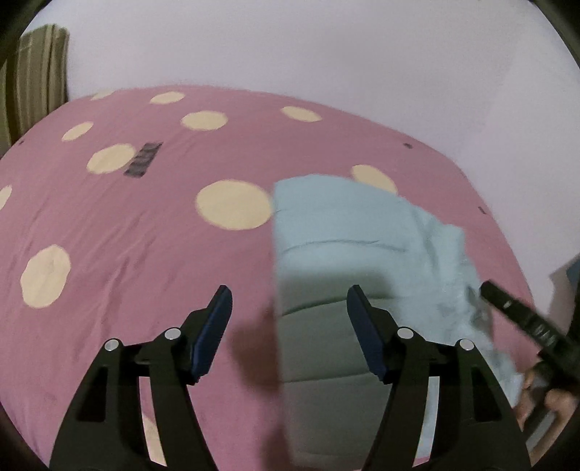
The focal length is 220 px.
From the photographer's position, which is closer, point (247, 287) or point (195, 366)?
point (195, 366)

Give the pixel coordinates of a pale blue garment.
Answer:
[348, 254]

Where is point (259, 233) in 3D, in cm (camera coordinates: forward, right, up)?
(27.7, -3.9, 0.2)

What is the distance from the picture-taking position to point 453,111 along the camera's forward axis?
52.5 centimetres

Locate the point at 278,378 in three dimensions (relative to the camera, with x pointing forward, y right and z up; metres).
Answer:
(0.171, -0.010, -0.128)

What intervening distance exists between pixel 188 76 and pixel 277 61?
0.26m

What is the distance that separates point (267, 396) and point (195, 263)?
6.12 inches

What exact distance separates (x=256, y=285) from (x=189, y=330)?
15.8 cm

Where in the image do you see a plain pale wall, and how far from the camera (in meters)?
(326,47), 0.436 meters

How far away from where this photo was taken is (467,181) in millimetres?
648

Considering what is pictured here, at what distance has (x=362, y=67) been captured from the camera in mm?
472

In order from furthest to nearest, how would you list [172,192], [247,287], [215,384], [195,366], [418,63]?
[418,63], [172,192], [247,287], [215,384], [195,366]

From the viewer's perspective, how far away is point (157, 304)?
0.18 metres

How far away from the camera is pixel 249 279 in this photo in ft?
0.77

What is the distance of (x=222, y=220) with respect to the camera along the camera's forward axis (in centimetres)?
27.5

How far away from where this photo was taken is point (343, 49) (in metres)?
0.44

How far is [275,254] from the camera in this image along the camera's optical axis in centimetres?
26.3

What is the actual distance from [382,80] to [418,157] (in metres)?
0.26

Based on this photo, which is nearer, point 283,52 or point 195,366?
point 195,366
